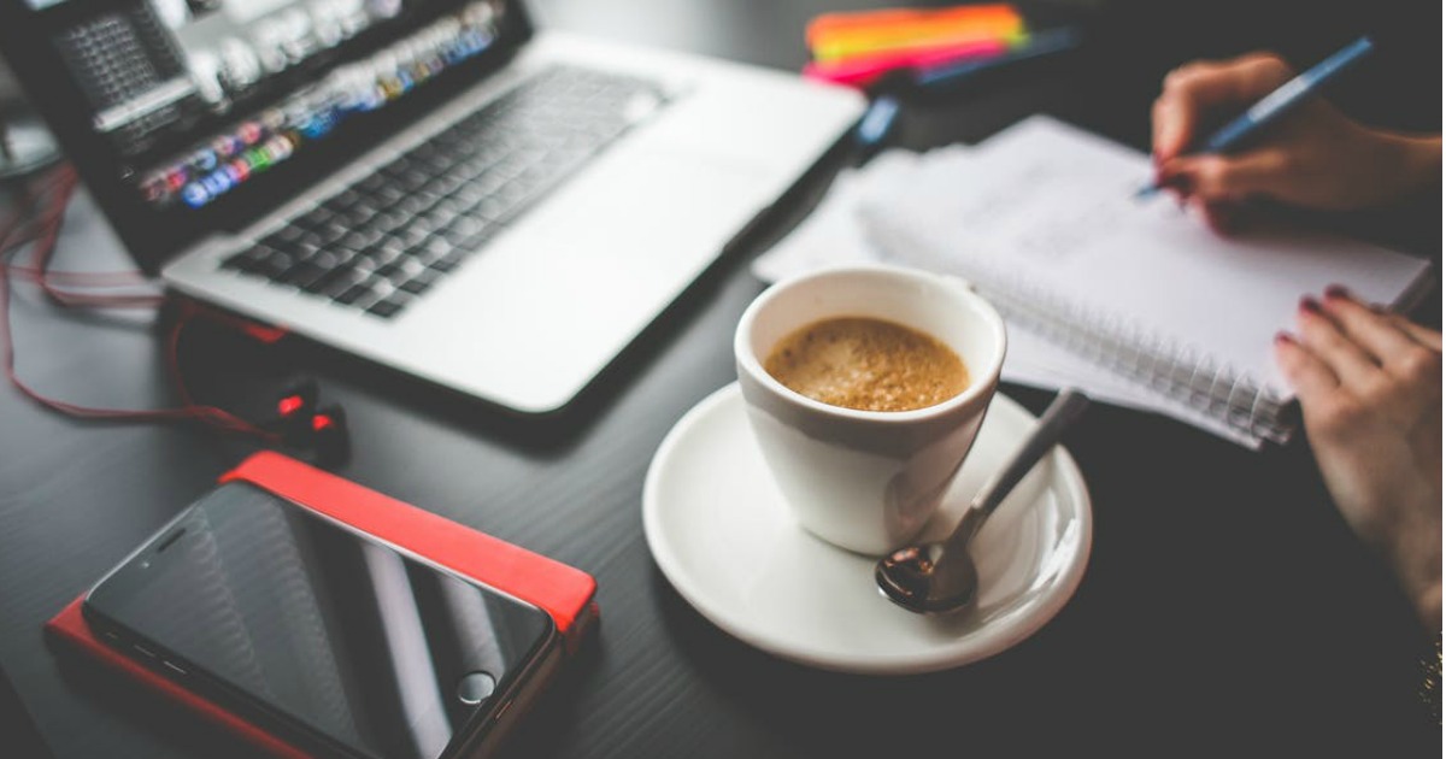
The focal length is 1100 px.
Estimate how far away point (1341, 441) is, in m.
0.37
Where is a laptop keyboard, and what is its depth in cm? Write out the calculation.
Pixel: (447, 193)
Opposite edges: (277, 283), (646, 80)
Size in the image = √((646 − 277)² + (283 − 80)²) = 421 px
Actual size ≈ 19.2 cm
Depth = focal length × actual size / size in the image = 1100 × 19.2 / 421 = 50.2 cm
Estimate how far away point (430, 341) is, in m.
0.43
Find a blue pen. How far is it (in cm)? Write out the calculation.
Pixel: (1280, 101)
Opposite edges: (1138, 196), (1369, 41)
Size in the image = √((1369 − 1138)² + (196 − 41)²) = 278 px
Actual size ≈ 12.0 cm
Depth = focal length × actual size / size in the image = 1100 × 12.0 / 278 = 47.5 cm
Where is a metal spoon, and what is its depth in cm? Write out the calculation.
Pixel: (948, 558)
Opposite edges: (903, 605), (1082, 393)
Size in the image = √((1082 − 903)² + (605 − 393)²) = 277 px
Actual size ≈ 8.3 cm
Depth = focal length × actual size / size in the image = 1100 × 8.3 / 277 = 33.0 cm
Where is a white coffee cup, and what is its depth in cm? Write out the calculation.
Pixel: (866, 446)
Opposite edges: (844, 547), (892, 269)
Size in the image = √((892 − 844)² + (547 − 269)²) = 282 px
Actual size ≈ 8.3 cm
Depth = focal length × actual size / size in the image = 1100 × 8.3 / 282 = 32.4 cm
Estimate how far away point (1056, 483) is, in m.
0.35
